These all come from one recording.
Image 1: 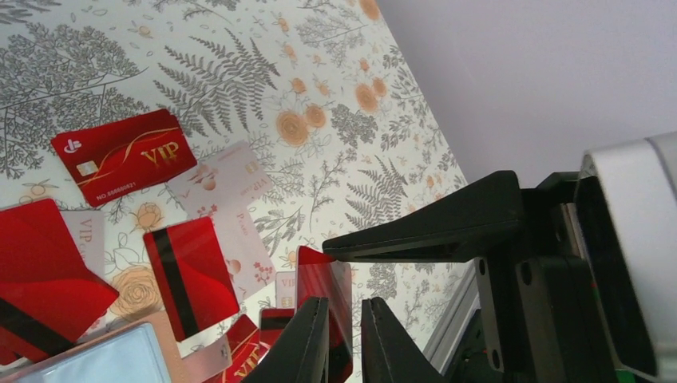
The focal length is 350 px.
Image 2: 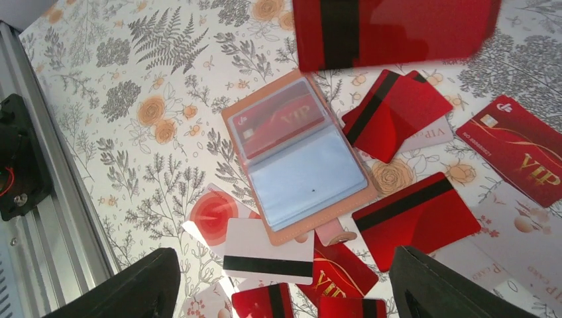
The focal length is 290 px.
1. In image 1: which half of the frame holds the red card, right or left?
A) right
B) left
B) left
